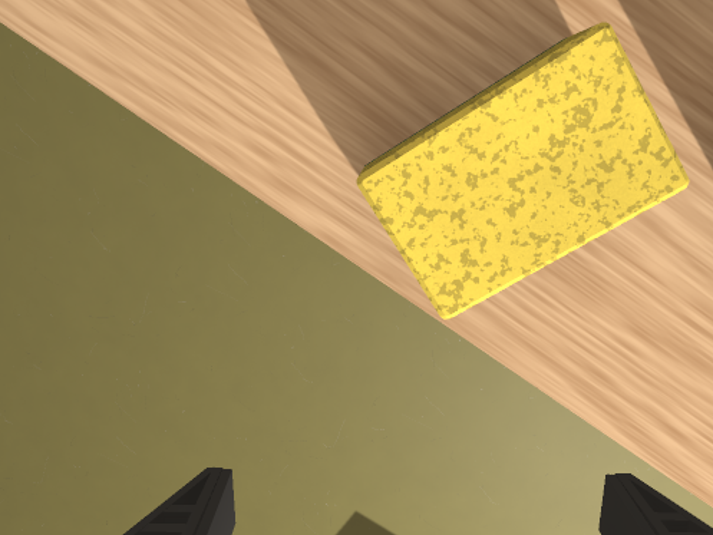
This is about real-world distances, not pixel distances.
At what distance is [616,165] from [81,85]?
0.846 metres

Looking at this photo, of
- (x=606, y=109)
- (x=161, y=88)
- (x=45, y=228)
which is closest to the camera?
(x=606, y=109)

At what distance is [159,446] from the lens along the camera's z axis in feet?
3.211

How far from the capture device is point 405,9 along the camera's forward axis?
20.1cm

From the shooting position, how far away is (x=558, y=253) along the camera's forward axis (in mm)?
182

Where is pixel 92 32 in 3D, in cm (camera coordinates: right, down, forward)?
(-10.3, -9.1, 21.1)

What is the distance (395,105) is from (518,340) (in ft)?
0.361

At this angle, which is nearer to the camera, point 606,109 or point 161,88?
point 606,109

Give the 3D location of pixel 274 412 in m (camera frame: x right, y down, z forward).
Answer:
(-0.139, 0.246, 0.943)

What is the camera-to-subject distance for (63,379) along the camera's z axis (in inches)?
37.63

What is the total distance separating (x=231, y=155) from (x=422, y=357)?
0.720 m

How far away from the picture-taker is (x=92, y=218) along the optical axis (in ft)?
2.862

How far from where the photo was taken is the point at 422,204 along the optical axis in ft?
0.593

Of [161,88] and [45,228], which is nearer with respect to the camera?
[161,88]

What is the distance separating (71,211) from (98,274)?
10.9cm

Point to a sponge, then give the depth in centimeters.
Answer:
[524, 172], 17.6 centimeters

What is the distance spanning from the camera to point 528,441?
3.029 feet

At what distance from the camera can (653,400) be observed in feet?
0.775
